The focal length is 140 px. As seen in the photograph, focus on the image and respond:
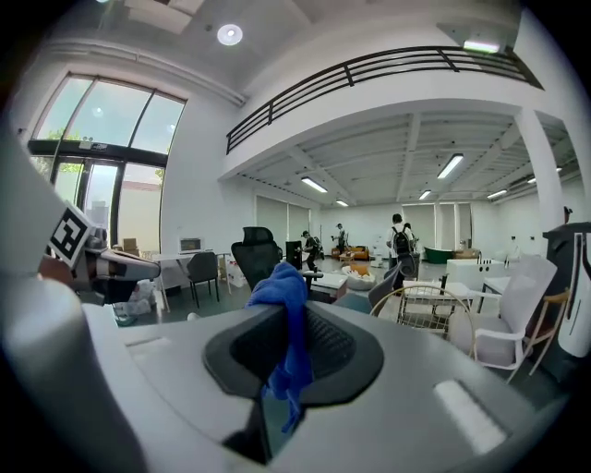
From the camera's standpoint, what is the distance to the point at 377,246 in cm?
502.9

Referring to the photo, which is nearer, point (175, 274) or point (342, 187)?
point (175, 274)

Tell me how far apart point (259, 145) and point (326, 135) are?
3.538ft

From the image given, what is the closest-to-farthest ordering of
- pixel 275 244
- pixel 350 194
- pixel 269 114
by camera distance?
pixel 275 244
pixel 269 114
pixel 350 194

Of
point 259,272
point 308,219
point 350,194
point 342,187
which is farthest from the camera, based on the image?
point 308,219

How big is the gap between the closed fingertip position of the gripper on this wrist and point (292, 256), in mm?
4685

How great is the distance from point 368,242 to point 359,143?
13.332 feet

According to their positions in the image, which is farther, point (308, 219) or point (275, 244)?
point (308, 219)

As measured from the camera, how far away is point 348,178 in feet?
11.907

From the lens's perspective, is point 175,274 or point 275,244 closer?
point 275,244

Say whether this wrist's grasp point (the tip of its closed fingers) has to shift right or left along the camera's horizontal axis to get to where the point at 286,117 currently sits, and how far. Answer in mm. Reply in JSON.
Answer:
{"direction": "left", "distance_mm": 166}

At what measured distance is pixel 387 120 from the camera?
55.42 inches

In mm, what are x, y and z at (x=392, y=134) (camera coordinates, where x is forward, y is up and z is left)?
(1656, 1570, -1477)

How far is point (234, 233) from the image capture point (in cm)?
336.9

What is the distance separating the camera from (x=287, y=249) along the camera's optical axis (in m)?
4.786

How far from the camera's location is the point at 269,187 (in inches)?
168.14

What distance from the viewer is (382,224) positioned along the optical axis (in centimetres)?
493.5

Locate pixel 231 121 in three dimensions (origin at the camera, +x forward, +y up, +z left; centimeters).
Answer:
(295.1, 306.9, 182.5)

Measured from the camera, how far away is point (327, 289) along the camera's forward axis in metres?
1.448

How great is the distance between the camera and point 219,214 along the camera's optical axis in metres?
3.021

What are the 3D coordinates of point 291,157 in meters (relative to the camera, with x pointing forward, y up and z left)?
(2.621, 1.566, 0.148)

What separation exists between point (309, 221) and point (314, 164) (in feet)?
11.827

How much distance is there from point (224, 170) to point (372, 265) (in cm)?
547.8

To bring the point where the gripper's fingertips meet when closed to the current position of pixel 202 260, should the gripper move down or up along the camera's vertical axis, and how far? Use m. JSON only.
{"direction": "down", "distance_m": 0.284}

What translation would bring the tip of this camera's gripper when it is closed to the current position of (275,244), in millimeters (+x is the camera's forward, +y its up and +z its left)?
(1339, -51, 234)

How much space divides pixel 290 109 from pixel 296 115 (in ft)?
1.670

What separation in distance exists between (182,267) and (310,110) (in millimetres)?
2850
